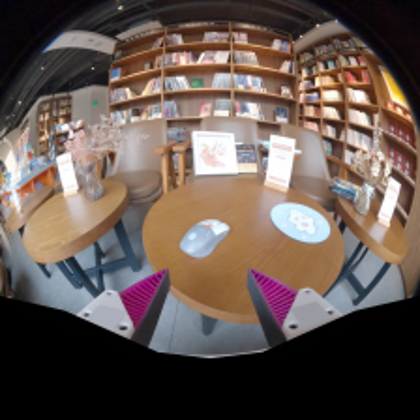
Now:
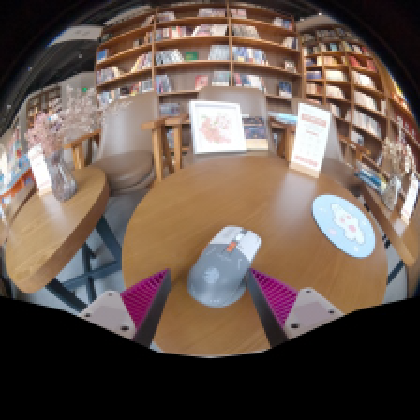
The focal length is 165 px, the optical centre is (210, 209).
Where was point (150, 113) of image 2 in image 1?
[160, 139]
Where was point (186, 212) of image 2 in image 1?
[183, 211]
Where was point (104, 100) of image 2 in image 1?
[116, 119]
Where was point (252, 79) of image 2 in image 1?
[250, 106]
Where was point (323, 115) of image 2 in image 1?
[289, 142]
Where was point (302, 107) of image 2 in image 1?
[273, 138]
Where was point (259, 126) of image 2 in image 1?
[250, 152]
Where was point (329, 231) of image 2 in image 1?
[280, 225]
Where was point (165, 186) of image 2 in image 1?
[170, 197]
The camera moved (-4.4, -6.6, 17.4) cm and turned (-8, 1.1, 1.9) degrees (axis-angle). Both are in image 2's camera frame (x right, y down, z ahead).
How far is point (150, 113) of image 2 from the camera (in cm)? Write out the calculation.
In image 1: (160, 139)
Lens distortion: too large to triangulate
Estimated depth: about 87.6 cm
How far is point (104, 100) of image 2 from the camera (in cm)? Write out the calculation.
In image 1: (116, 119)
Lens distortion: too large to triangulate
Estimated depth: about 137.1 cm
